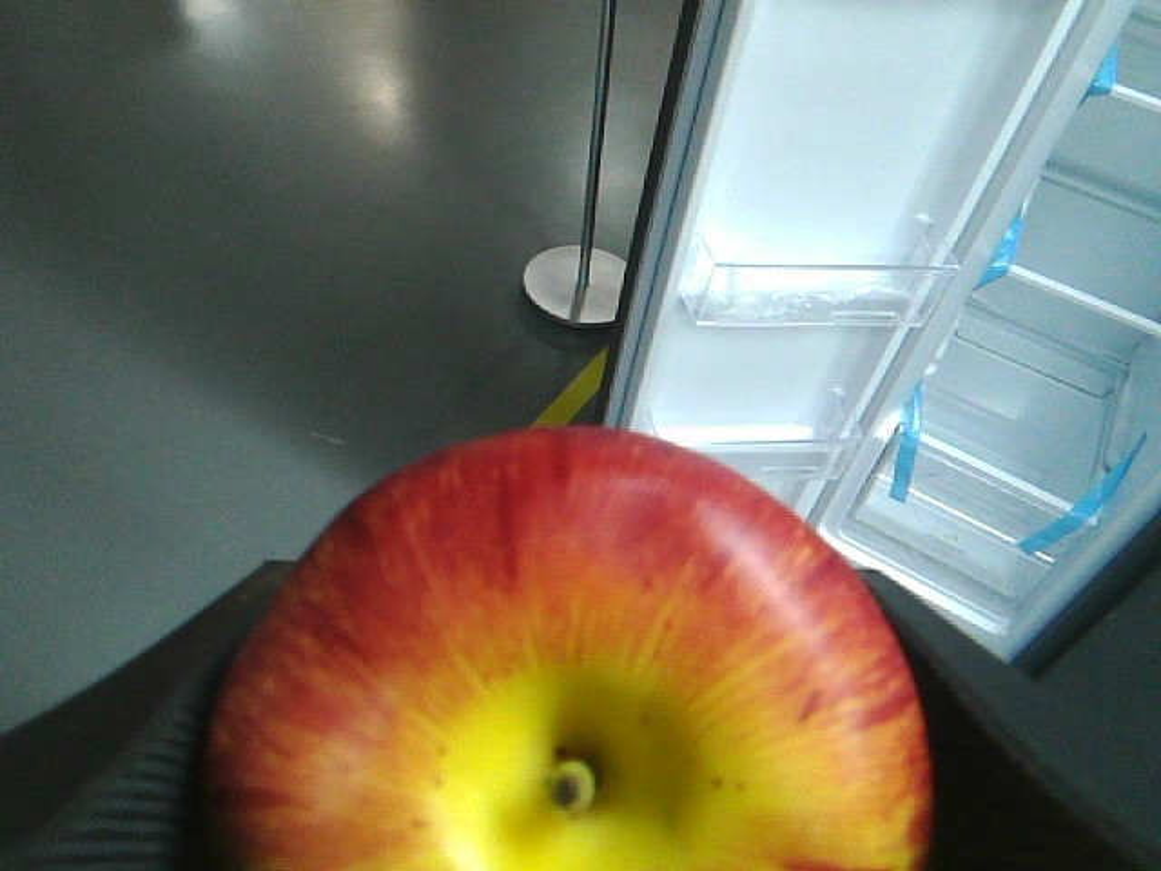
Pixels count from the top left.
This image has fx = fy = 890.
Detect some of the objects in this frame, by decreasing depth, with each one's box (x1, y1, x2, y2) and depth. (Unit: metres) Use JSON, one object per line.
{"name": "metal stand with round base", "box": [522, 245, 626, 328], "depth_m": 2.019}
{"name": "white open refrigerator", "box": [606, 0, 1161, 659], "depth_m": 0.967}

